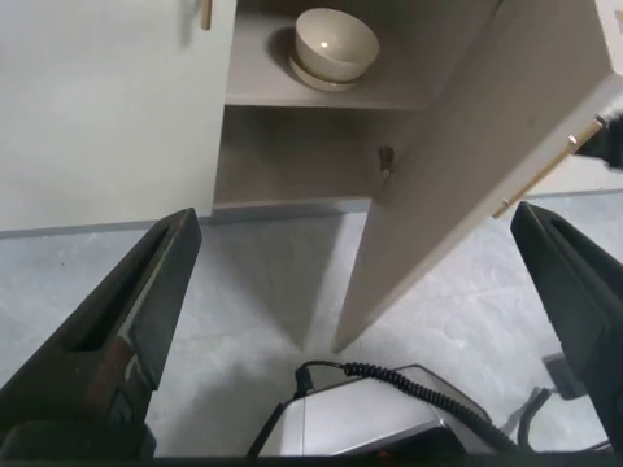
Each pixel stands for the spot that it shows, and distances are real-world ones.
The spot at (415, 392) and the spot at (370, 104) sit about 49.1 cm from each other.
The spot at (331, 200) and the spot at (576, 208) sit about 94.3 cm from each other.
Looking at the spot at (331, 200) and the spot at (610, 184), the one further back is the spot at (610, 184).
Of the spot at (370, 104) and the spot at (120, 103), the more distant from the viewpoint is the spot at (370, 104).
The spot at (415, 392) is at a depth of 67.1 cm.
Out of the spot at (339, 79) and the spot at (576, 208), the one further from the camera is the spot at (576, 208).
